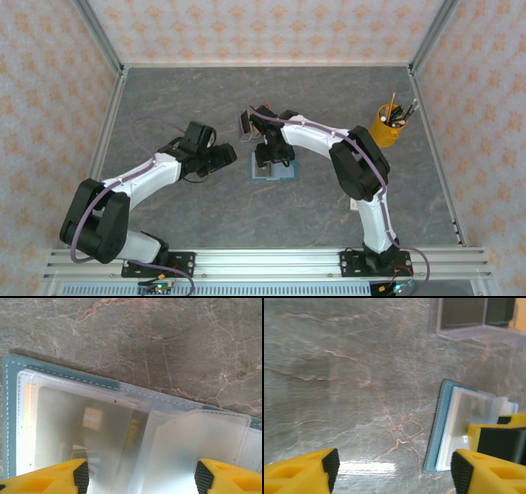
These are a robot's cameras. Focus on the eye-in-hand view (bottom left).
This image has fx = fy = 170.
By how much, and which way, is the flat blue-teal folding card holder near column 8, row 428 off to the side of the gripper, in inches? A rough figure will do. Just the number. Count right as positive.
-3
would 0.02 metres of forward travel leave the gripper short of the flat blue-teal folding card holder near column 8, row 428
no
